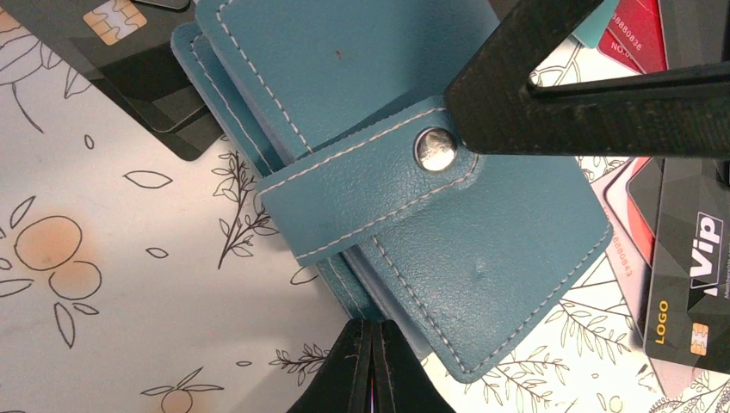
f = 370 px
how far away is pixel (408, 91) from the camera in this shot
Answer in inches. 3.4
Pixel (482, 39) — depth (inches)? 3.7
distance camera pixel (651, 21)
Answer in inches. 5.6
